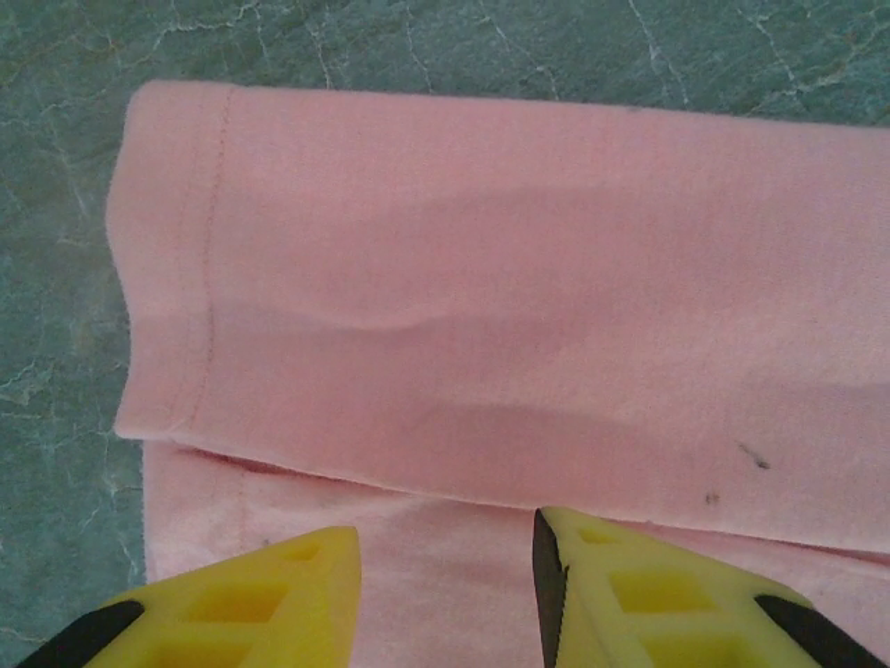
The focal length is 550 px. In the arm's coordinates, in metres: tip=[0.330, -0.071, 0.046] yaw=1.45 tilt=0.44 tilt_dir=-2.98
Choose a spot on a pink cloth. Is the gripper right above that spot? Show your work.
Pink cloth: pixel (427, 319)
Spot straight below the gripper: (466, 478)
Gap right in the image ≈ -0.009 m
Gap up in the image ≈ 0.037 m
Image right, in the arm's axes = (cos(yaw), sin(yaw)) = (cos(1.45), sin(1.45)) = (0.121, 0.993)
Image up, in the arm's axes = (-sin(yaw), cos(yaw)) = (-0.993, 0.121)
Move = gap right · image right + gap up · image up = -0.009 · (0.121, 0.993) + 0.037 · (-0.993, 0.121) = (-0.038, -0.004) m
New position = tip + move = (0.330, -0.071) + (-0.038, -0.004) = (0.292, -0.075) m
Distance to move = √((-0.038)² + (-0.004)²) = 0.038 m
Lined up (within 0.02 m)? 0.038 ≥ 0.02, so no
